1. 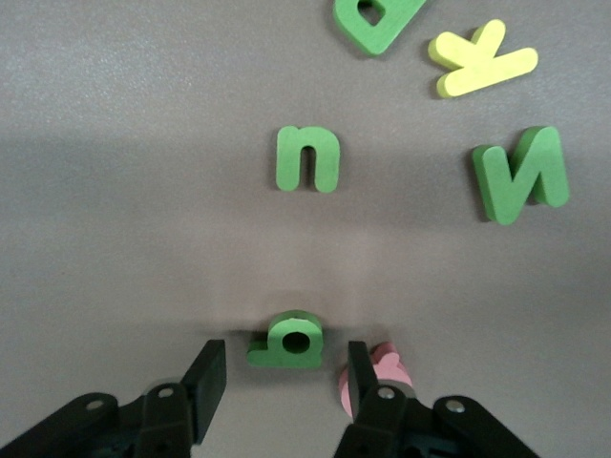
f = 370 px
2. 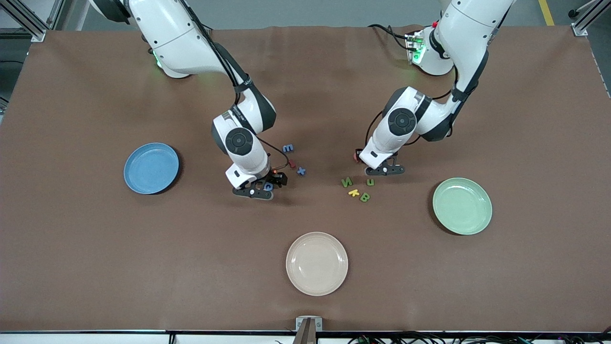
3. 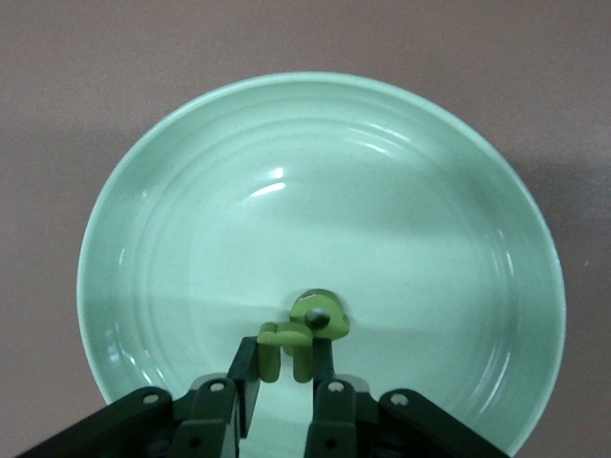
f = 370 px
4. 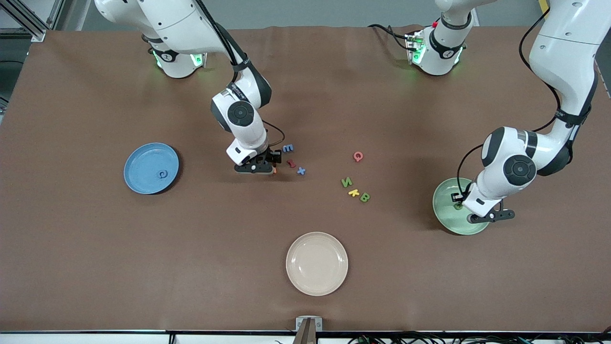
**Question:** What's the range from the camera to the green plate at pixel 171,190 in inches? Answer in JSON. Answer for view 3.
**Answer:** {"estimate_in": 6.5}

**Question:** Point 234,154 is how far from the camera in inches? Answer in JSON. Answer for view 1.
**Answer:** {"estimate_in": 5.6}

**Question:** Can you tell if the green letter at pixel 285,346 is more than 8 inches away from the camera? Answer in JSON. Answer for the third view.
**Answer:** {"estimate": false}

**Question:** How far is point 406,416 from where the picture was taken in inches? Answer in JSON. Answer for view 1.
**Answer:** {"estimate_in": 4.3}

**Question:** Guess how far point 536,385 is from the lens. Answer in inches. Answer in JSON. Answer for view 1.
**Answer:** {"estimate_in": 6.9}

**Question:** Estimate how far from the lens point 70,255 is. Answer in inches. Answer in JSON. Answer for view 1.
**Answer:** {"estimate_in": 5.9}

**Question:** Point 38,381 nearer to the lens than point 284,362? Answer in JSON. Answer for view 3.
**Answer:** {"estimate": false}

